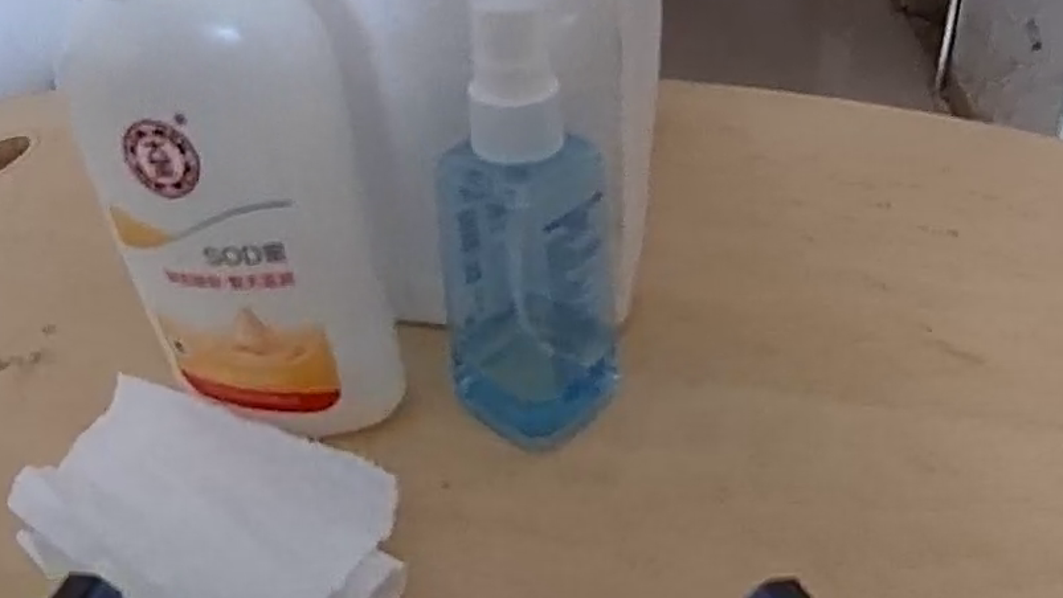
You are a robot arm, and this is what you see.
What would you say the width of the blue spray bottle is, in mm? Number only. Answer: 44
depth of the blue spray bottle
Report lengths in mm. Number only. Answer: 188
